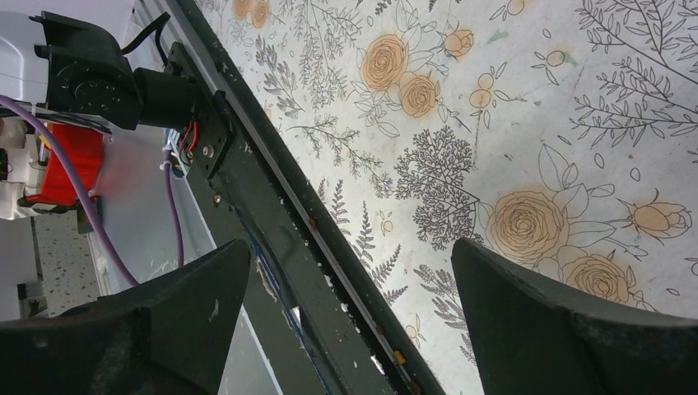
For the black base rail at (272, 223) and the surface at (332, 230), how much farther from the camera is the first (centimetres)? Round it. 5 centimeters more distance.
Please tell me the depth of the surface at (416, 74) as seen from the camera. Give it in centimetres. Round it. Close to 24 centimeters.
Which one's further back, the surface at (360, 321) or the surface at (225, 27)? The surface at (225, 27) is farther.
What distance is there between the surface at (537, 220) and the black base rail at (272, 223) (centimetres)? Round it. Close to 23 centimeters.
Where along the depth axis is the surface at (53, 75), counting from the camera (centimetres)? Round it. 31 centimeters from the camera.
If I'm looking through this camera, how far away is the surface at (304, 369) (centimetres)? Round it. Approximately 31 centimeters.
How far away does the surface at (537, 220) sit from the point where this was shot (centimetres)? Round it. 19 centimeters from the camera.
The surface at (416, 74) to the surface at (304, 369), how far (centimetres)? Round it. It's about 25 centimeters.
